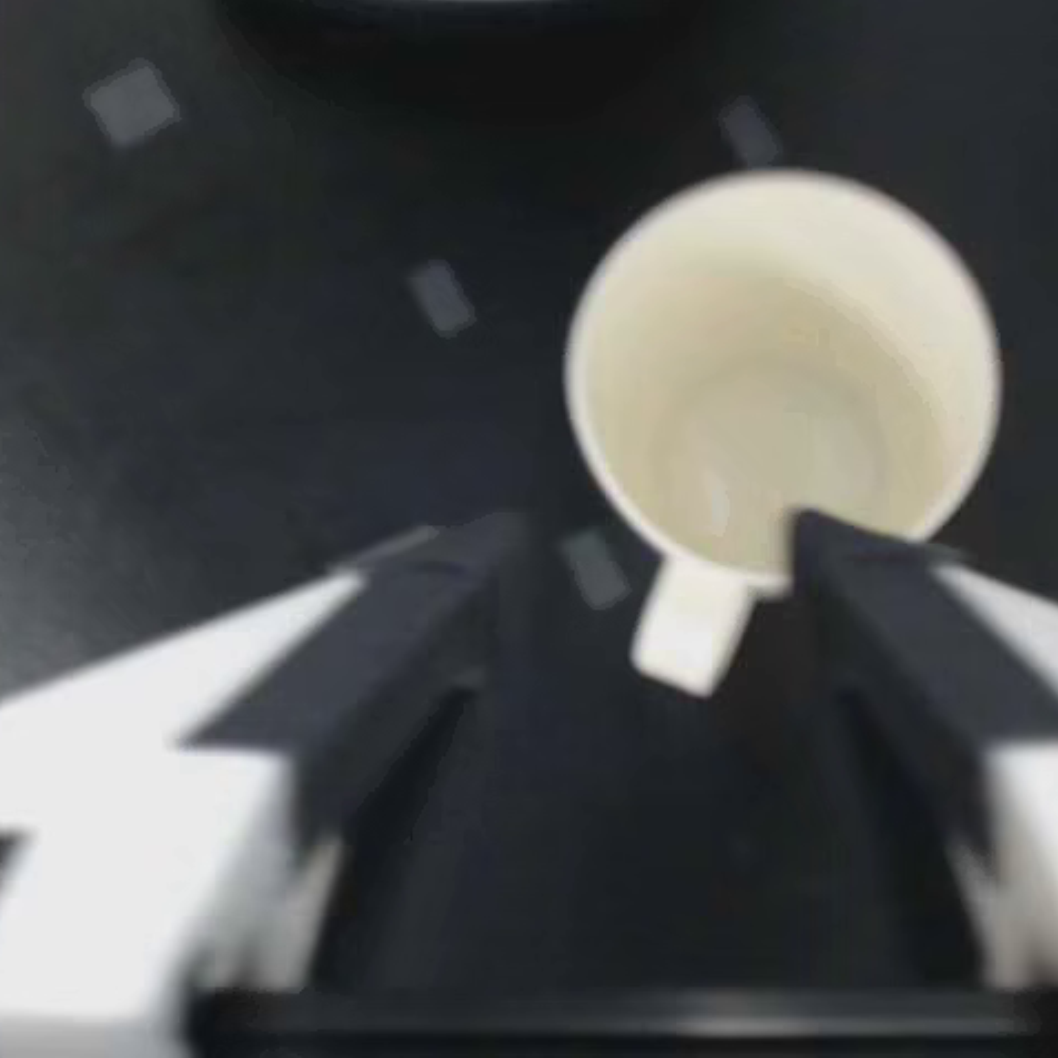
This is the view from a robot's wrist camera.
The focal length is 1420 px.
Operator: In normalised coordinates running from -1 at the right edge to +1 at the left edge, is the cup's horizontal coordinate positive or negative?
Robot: Negative.
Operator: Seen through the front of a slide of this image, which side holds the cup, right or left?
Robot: Right.
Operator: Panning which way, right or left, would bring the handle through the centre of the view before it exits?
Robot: Right.
